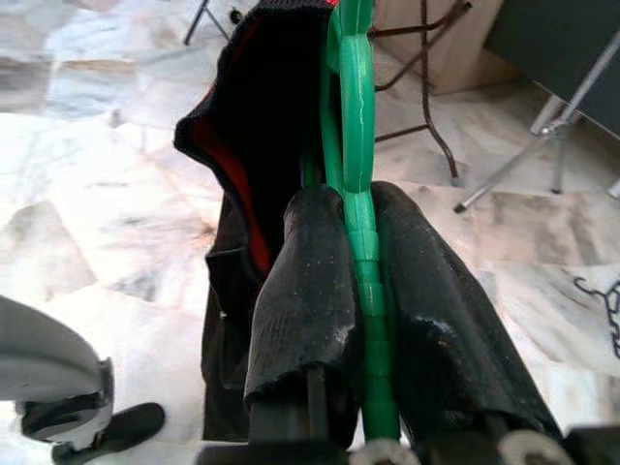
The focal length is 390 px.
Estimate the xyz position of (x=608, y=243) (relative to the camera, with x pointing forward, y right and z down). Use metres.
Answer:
(1.223, 0.946, 0.043)

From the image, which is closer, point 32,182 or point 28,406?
point 28,406

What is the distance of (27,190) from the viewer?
107.6 centimetres

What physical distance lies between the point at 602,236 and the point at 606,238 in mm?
14

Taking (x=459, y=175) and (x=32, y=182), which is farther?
(x=459, y=175)

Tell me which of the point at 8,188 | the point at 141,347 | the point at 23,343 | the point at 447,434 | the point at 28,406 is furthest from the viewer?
the point at 8,188

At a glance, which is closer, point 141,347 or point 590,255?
point 141,347

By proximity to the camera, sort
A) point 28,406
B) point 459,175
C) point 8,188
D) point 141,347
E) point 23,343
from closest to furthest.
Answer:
point 23,343 < point 28,406 < point 141,347 < point 8,188 < point 459,175

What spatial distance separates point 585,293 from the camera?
3.566 feet

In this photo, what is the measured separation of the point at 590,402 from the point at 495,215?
570 mm

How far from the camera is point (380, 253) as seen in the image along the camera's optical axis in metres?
0.07

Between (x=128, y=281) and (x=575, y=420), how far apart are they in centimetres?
107.9

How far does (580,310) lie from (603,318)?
0.189ft

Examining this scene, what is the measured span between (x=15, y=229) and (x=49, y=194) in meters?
0.13

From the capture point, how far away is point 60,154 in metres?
1.18

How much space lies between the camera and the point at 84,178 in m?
1.13

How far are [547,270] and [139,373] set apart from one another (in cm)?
110.5

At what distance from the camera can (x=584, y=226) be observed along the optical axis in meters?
1.26

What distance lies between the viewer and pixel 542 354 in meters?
0.95

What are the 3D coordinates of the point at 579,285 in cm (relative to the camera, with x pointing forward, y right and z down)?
(110.2, 76.9, 15.7)

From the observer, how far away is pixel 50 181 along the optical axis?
3.633 feet

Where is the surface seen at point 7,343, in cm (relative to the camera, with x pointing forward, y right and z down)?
(30.5, -23.7, 8.9)

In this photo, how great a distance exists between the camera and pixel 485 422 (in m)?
0.06
